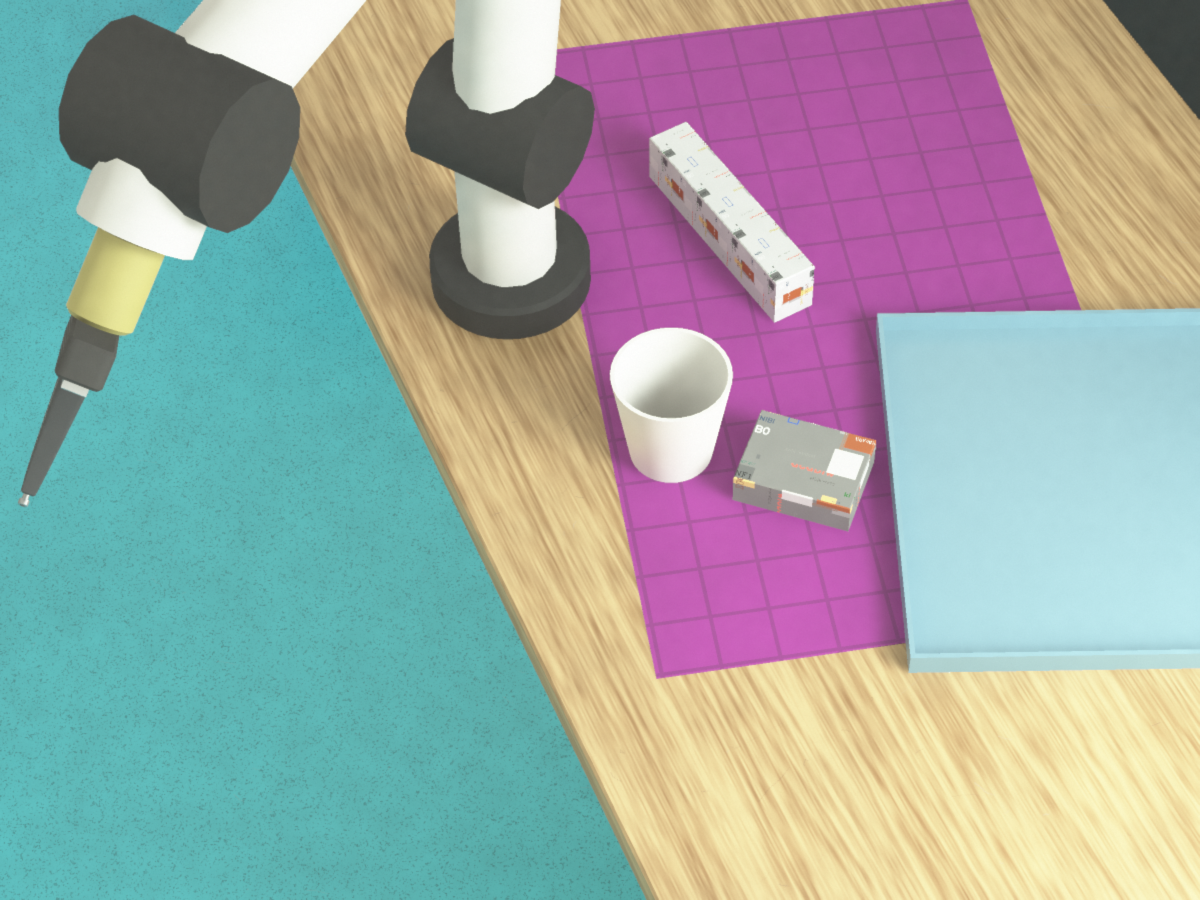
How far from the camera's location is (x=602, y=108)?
210.3 cm

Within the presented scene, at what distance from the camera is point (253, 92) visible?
1.432 meters

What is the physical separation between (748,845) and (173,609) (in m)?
1.282

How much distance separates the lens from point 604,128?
2089 millimetres

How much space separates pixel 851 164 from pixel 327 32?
66.1cm

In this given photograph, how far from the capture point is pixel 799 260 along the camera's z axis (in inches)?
76.15

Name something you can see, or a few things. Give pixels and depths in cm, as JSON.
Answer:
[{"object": "cup", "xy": [671, 390], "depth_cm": 187.7}]

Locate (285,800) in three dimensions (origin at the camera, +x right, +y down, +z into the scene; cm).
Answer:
(-32.9, 36.7, 267.0)

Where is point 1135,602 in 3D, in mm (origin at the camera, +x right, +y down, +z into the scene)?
(375, 107, 1786)

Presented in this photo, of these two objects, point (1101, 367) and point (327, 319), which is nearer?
point (1101, 367)

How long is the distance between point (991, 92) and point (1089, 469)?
0.397 meters

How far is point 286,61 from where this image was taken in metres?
1.483

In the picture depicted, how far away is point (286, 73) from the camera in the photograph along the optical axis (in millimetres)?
1486

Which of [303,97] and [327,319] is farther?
[327,319]

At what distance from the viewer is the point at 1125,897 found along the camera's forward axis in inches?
64.91

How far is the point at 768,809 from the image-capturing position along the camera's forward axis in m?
1.694

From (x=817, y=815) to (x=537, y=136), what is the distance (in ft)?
1.670

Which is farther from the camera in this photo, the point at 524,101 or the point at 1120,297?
the point at 1120,297
